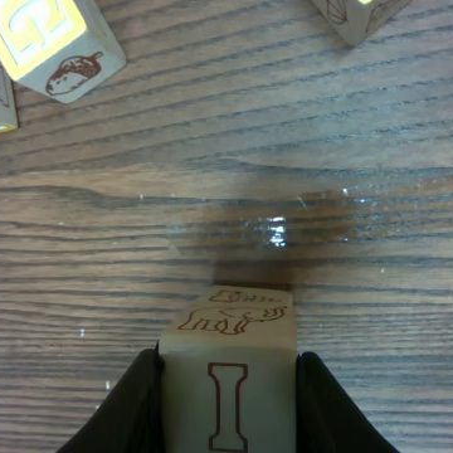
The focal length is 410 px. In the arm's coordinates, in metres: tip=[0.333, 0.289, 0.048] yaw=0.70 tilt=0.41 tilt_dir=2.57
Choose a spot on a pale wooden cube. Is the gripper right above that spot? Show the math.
Pale wooden cube: at (228, 344)
Spot straight below the gripper: (242, 374)
Error right in the image ≈ -0.002 m
Error up in the image ≈ 0.011 m
Image right, in the arm's axes = (cos(yaw), sin(yaw)) = (cos(0.70), sin(0.70)) = (0.765, 0.644)
Image up, in the arm's axes = (-sin(yaw), cos(yaw)) = (-0.644, 0.765)
Move = error right · image right + error up · image up = -0.002 · (0.765, 0.644) + 0.011 · (-0.644, 0.765) = (-0.009, 0.007) m
Target = tip + move = (0.333, 0.289) + (-0.009, 0.007) = (0.324, 0.296) m
Length of the move = √((-0.009)² + 0.007²) = 0.011 m
Lined up (within 0.02 m)? 0.011 < 0.02, so yes
